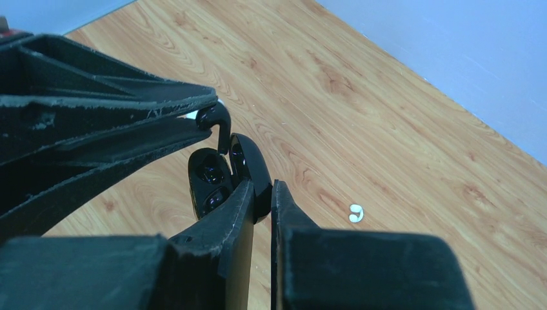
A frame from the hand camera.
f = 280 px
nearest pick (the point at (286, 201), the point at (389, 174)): the point at (286, 201)
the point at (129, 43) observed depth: 53.6 cm
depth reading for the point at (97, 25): 54.8 cm
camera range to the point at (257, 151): 15.0 cm
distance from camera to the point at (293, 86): 52.8 cm
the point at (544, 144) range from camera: 48.6 cm
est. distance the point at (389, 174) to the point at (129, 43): 54.4 cm
